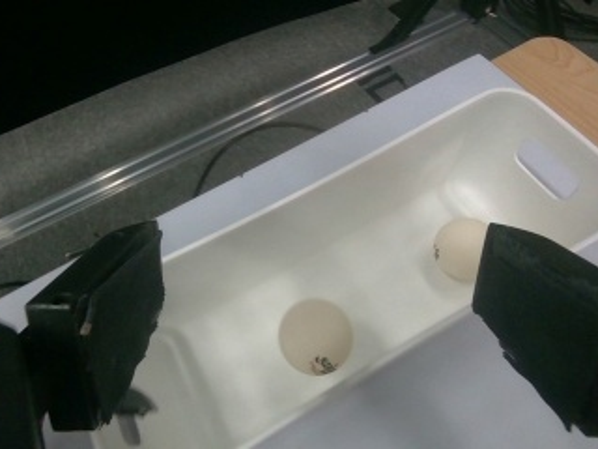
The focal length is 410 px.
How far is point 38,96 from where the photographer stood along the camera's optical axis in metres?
1.04

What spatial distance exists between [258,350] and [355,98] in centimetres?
110.0

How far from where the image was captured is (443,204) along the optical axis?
12.18 inches

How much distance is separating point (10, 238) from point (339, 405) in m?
1.19

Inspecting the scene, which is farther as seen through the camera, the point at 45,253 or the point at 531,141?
the point at 45,253

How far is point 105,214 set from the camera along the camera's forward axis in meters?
1.12

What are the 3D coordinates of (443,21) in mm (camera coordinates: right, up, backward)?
(458, 644, -1309)

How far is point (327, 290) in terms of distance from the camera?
11.28 inches

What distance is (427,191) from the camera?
30.5 cm

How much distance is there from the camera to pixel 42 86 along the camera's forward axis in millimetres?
1030

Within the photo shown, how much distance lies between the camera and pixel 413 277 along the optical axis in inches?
11.31

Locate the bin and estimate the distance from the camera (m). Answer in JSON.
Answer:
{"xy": [406, 141], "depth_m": 0.228}

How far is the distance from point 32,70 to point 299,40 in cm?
79.2

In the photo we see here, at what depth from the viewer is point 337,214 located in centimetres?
25.7

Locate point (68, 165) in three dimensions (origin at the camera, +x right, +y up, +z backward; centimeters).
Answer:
(-69.7, 17.8, -118.2)

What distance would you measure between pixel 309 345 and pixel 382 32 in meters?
1.30

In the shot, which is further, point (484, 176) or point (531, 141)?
point (484, 176)
